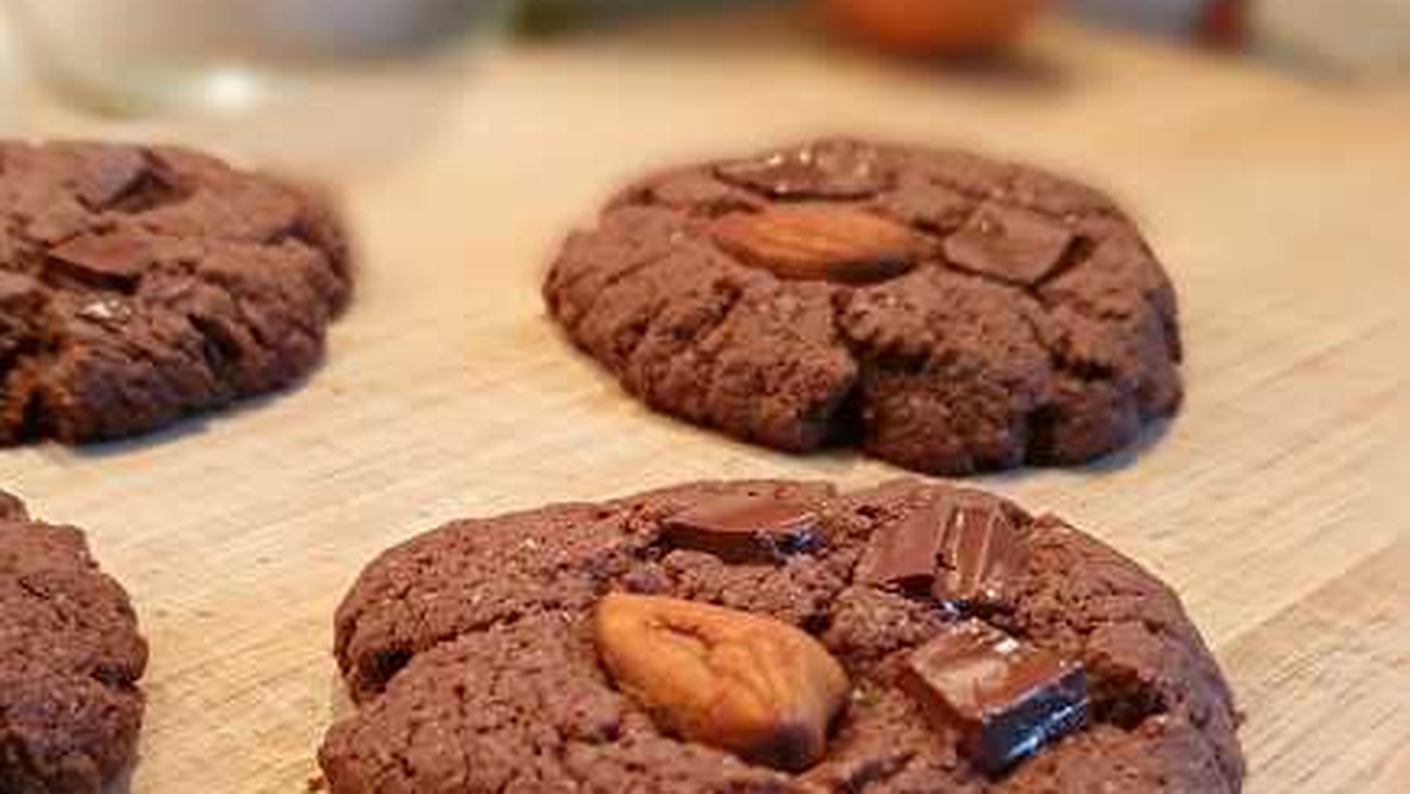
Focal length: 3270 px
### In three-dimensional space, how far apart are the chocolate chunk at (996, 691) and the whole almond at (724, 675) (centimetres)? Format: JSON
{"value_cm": 2.4}

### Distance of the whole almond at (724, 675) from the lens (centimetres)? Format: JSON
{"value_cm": 28.3}

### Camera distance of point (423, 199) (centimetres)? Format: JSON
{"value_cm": 44.1}

